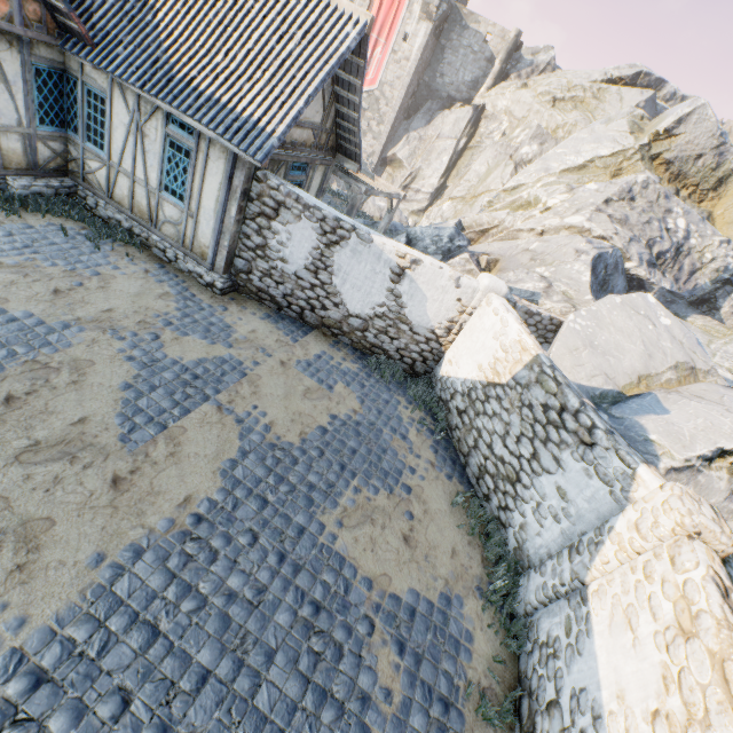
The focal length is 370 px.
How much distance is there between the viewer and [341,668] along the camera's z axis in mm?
4484

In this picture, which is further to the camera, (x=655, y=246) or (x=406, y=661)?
(x=655, y=246)

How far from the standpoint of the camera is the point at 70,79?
8.45 m

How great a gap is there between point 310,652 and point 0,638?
123 inches

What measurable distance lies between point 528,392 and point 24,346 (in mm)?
8799

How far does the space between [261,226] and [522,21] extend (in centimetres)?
7773

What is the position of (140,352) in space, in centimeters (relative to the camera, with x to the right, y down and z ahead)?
(-422, -27, 684)

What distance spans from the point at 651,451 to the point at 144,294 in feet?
33.1

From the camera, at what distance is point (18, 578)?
3879mm

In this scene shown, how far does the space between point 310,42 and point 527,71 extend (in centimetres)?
3608

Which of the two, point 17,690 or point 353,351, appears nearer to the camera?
point 17,690

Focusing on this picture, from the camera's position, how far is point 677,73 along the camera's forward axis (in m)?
58.6

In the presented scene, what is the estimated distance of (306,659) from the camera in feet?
14.5

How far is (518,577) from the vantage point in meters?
6.43

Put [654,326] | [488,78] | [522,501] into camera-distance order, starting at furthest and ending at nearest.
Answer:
[488,78], [654,326], [522,501]

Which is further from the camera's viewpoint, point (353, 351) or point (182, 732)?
point (353, 351)

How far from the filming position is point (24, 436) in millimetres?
4926

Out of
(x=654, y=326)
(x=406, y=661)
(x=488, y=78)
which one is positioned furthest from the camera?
(x=488, y=78)

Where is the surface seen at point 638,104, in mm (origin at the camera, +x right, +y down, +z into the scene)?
(20607, -19826, 27766)

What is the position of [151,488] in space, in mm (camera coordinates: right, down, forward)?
(-2998, 1703, 5117)

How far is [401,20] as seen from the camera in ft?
106

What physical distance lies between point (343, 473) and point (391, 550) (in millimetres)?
1519

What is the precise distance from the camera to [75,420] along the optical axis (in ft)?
17.6
